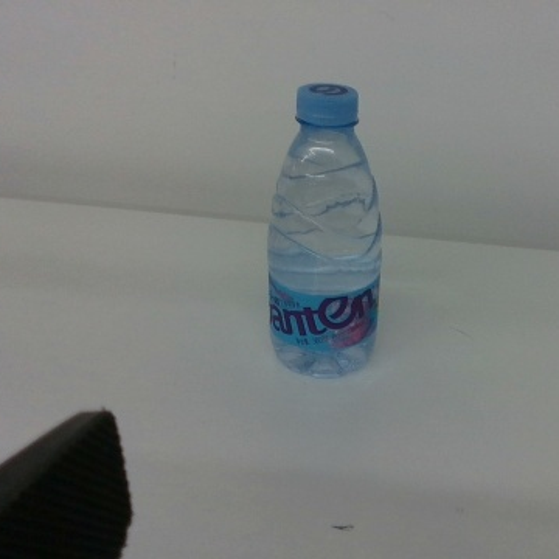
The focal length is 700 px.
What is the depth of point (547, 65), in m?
0.56
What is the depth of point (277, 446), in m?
0.36
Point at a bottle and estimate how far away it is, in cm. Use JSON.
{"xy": [323, 235], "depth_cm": 35.8}
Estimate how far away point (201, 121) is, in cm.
60.3
